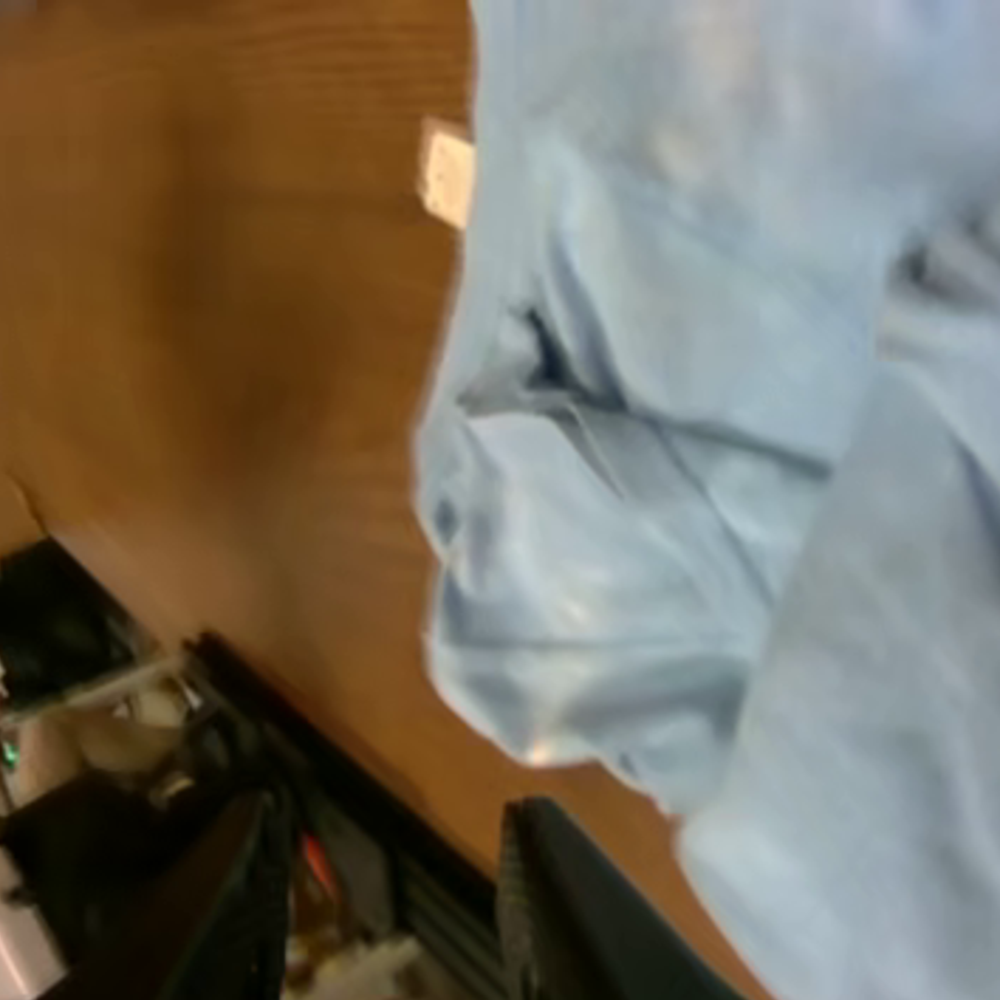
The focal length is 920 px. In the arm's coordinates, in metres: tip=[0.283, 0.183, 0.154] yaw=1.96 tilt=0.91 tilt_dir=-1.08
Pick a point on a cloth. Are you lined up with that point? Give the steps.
Cloth: at (860, 436)
Going straight down, the gripper lands at: (982, 469)
Error right in the image ~ -0.025 m
Error up in the image ~ -0.004 m
Image right, in the arm's axes = (cos(yaw), sin(yaw)) = (cos(1.96), sin(1.96)) = (-0.379, 0.925)
Image up, in the arm's axes = (-sin(yaw), cos(yaw)) = (-0.925, -0.379)
Move = error right * image right + error up * image up = -0.025 * (-0.379, 0.925) + (-0.004) * (-0.925, -0.379) = (0.013, -0.022) m
New position = tip + move = (0.283, 0.183) + (0.013, -0.022) = (0.296, 0.161) m
Distance to move = sqrt(0.013**2 + (-0.022)**2) = 0.026 m
Lined up (within 0.02 m)? 0.026 >= 0.02, so no
